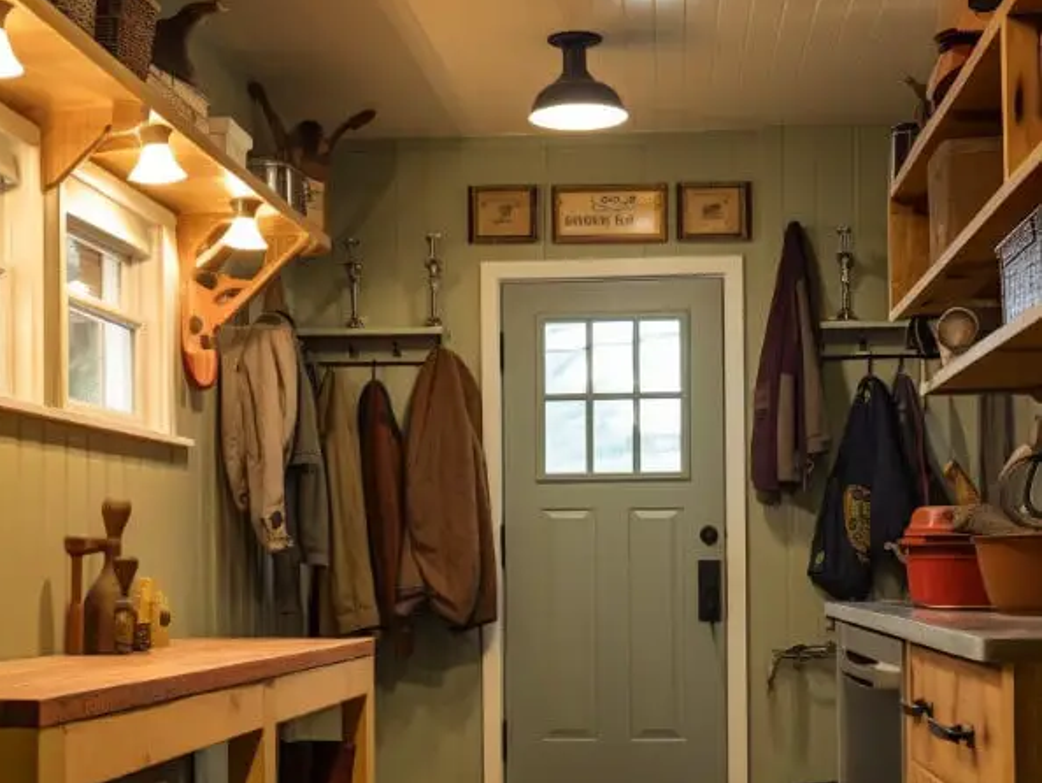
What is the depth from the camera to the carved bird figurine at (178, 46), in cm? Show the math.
Opposite edges: (214, 0), (181, 83)
True size across the line of sight ≈ 20.5 cm
Size in pixels = √((214 - 181)² + (83 - 0)²) = 89 px
Focal length ≈ 1710 px
Distance from the camera = focal length · true size / size in pixels = 1710 · 20.5 / 89 = 393.9 cm
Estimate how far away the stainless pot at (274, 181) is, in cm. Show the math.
Opposite edges: (249, 156), (307, 207)
True size across the line of sight ≈ 20.4 cm
Size in pixels = √((307 - 249)² + (207 - 156)²) = 77 px
Distance from the camera = focal length · true size / size in pixels = 1710 · 20.4 / 77 = 453.0 cm
